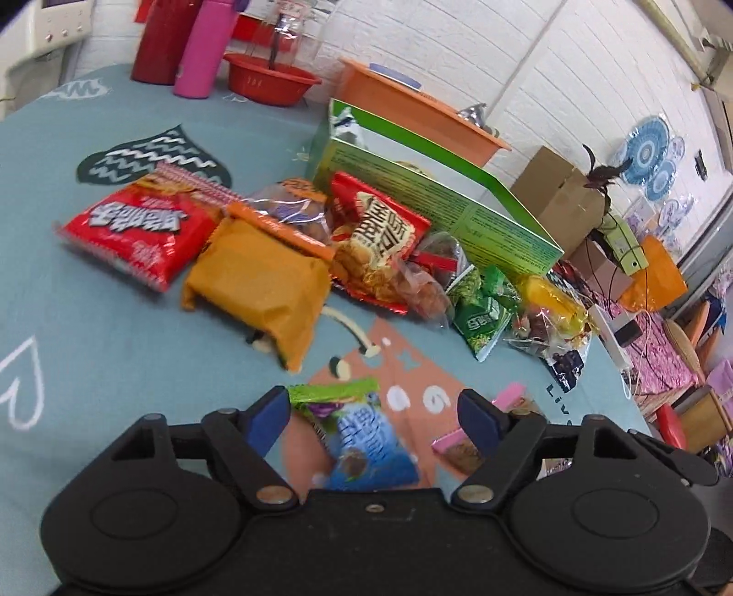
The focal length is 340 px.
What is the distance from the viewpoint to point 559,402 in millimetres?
272

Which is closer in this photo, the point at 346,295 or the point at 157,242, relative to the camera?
the point at 157,242

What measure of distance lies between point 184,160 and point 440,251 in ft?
0.806

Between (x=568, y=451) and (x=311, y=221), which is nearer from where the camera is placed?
(x=568, y=451)

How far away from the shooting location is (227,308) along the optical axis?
159 millimetres

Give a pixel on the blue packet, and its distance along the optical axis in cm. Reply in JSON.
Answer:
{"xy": [367, 440], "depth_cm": 13.6}

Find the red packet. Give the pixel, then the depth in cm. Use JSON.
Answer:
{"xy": [138, 229], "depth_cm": 14.8}

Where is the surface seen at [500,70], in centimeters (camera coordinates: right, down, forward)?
(29.5, -57.9, 61.9)

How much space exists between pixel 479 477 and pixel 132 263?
6.88 inches

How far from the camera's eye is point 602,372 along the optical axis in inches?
14.30

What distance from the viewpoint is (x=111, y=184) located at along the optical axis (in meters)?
0.193

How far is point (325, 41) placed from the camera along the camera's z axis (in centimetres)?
51.5

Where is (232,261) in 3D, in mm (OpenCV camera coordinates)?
(-75, -27, 166)

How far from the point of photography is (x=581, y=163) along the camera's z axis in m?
0.866

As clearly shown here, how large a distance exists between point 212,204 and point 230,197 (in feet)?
0.075

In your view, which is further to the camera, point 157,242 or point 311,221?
point 311,221

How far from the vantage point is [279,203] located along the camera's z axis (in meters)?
0.198

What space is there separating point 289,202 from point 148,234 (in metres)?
0.089

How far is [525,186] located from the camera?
853 millimetres
